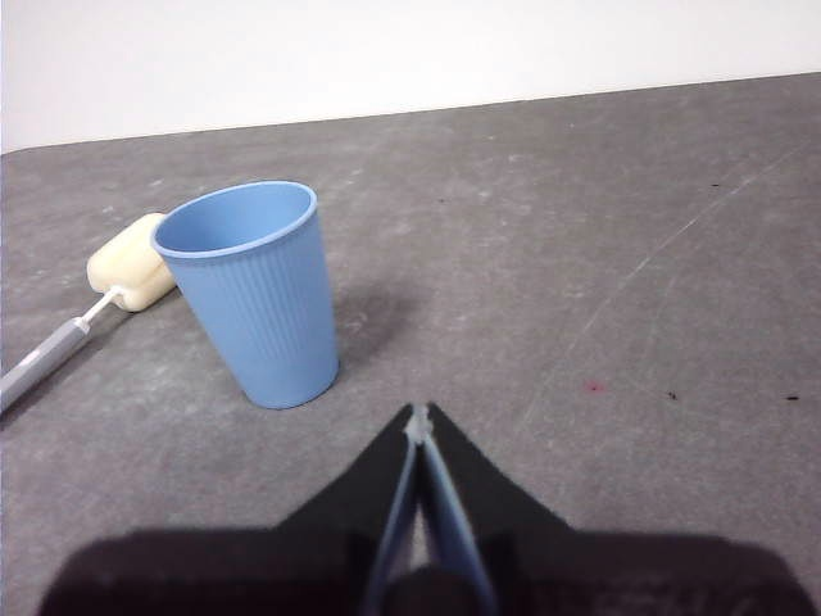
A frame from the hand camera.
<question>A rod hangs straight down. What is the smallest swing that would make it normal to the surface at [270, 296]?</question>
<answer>82°</answer>
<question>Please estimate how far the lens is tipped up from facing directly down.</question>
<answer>56°</answer>
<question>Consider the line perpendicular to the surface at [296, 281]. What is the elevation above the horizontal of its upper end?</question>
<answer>8°</answer>
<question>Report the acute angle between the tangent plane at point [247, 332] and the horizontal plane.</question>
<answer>82°</answer>
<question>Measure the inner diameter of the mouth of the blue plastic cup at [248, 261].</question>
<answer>76 mm</answer>
